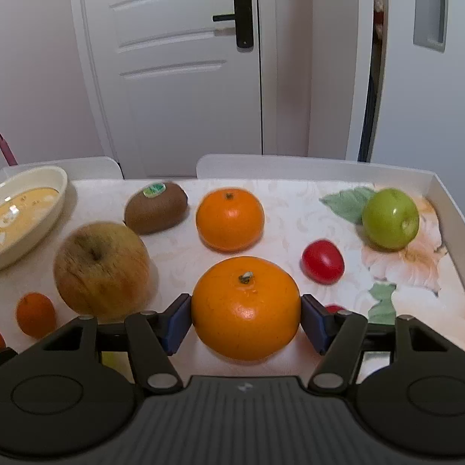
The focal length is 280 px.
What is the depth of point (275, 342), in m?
0.119
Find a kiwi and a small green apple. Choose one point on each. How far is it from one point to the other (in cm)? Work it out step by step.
Kiwi: at (157, 207), depth ≈ 24.4 cm
Small green apple: at (390, 216), depth ≈ 20.8 cm
Difference across the image ≈ 19.8 cm
Depth difference = 24.4 − 20.8 = 3.6 cm
Total distance = √(difference across the image² + depth difference²) = √(19.8² + 3.6²) = 20.1 cm
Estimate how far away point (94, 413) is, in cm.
4.2
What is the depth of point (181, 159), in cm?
128.1
